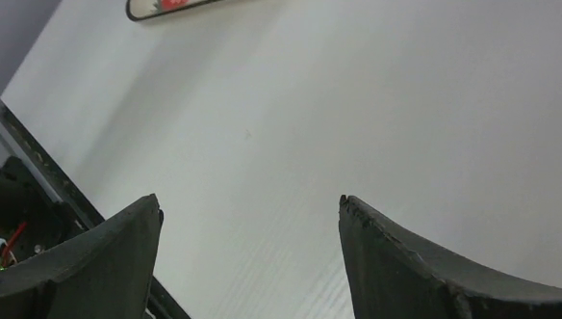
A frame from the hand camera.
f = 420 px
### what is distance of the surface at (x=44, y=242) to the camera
42 centimeters

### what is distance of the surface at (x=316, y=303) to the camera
27 centimeters

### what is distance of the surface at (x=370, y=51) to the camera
32 centimeters

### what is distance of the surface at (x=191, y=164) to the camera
37 centimeters

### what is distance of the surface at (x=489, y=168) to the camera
25 centimeters

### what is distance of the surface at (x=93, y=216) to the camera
41 centimeters

